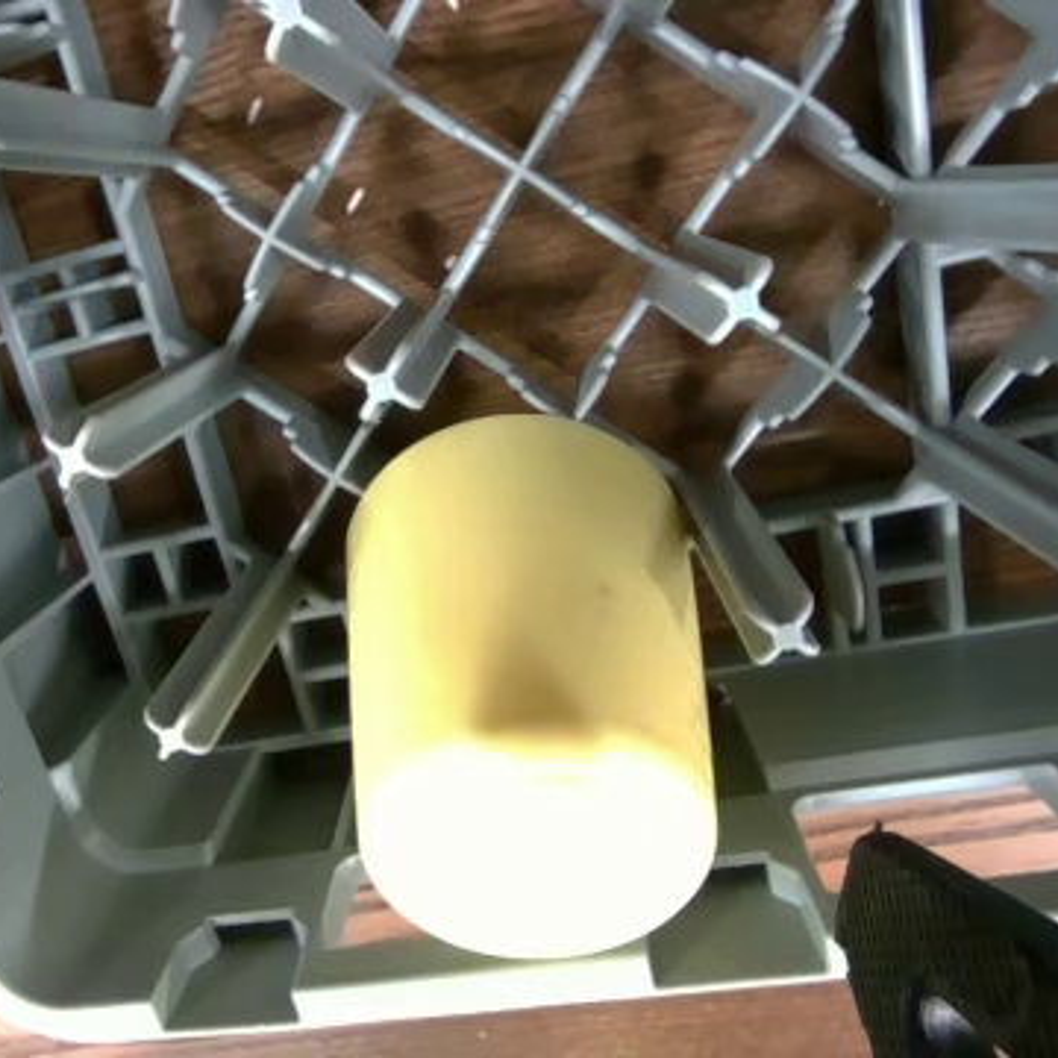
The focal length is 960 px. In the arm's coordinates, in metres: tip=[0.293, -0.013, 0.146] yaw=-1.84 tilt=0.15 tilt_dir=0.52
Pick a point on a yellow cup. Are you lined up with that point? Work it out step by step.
Yellow cup: pixel (533, 750)
Spot straight below the gripper: (439, 614)
Gap right in the picture ~ 0.015 m
Gap up in the picture ~ -0.014 m
Picture right, in the arm's axes = (cos(yaw), sin(yaw)) = (cos(-1.84), sin(-1.84)) = (-0.266, -0.964)
Picture up, in the arm's axes = (-sin(yaw), cos(yaw)) = (0.964, -0.266)
Move = gap right * picture right + gap up * picture up = 0.015 * (-0.266, -0.964) + (-0.014) * (0.964, -0.266) = (-0.017, -0.011) m
New position = tip + move = (0.293, -0.013) + (-0.017, -0.011) = (0.276, -0.024) m
Length of the move = sqrt((-0.017)**2 + (-0.011)**2) = 0.02025 m
Lined up (within 0.02 m)? 0.02025 >= 0.02, so no
